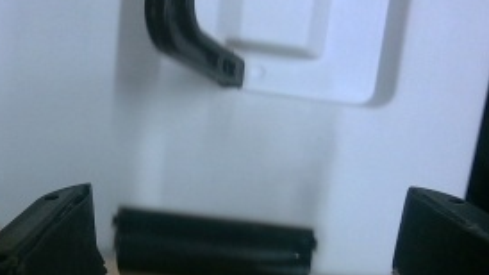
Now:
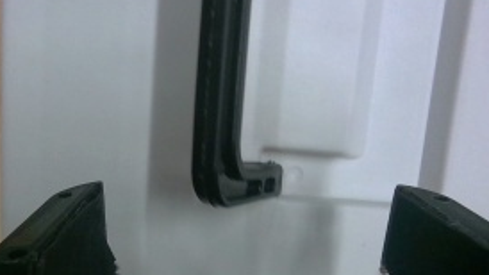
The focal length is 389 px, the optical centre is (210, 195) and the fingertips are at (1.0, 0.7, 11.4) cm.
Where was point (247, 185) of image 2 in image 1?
[205, 56]
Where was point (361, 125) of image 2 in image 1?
[321, 23]
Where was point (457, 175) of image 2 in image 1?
[410, 81]
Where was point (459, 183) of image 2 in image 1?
[412, 86]
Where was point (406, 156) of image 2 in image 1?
[363, 57]
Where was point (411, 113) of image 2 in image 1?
[369, 17]
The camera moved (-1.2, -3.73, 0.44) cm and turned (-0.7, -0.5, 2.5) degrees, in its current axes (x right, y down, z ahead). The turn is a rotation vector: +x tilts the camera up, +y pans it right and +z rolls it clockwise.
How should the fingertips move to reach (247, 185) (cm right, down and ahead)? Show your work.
Match in image 1: (205, 56)
Lens distortion: small
Without the rotation = (205, 56) rotated by (0.7, 0.5, -2.5) degrees = (202, 51)
Disparity in y = 51 - 185 = -134 px
Pixels from centre = 51 - 195 = -144 px
Depth = (focal length * move down - pixels from centre * move ahead) / disparity = (389 * (-3.73) - (-144) * 0.44) / (-134) = (-1450.97 - (-63.36)) / (-134) = -1387.61 / (-134) = 10.4 cm
Right of the camera = (x - centre x) * depth / focal length = (247 - 210) * 10.4 / 389 = 1.0 cm
Down from the camera = (y - centre y) * depth / focal length = (185 - 195) * 10.4 / 389 = -0.3 cm
From the fingertips = (right, down, depth) - fingertips = (1.0, -0.3, 10.4) - (1.0, 0.7, 11.4) = (0.0, -1.0, -1.0) cm
Between the fingers? maybe
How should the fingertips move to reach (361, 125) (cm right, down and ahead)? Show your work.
Match in image 1: (321, 23)
Lens distortion: small
Without the rotation = (321, 23) rotated by (0.7, 0.5, -2.5) degrees = (318, 12)
Disparity in y = 12 - 125 = -113 px
Pixels from centre = 12 - 195 = -183 px
Depth = (focal length * move down - pixels from centre * move ahead) / disparity = (389 * (-3.73) - (-183) * 0.44) / (-113) = (-1450.97 - (-80.52)) / (-113) = -1370.45 / (-113) = 12.1 cm
Right of the camera = (x - centre x) * depth / focal length = (361 - 210) * 12.1 / 389 = 4.7 cm
Down from the camera = (y - centre y) * depth / focal length = (125 - 195) * 12.1 / 389 = -2.2 cm
From the fingertips = (right, down, depth) - fingertips = (4.7, -2.2, 12.1) - (1.0, 0.7, 11.4) = (3.7, -2.9, 0.7) cm
Between the fingers? no
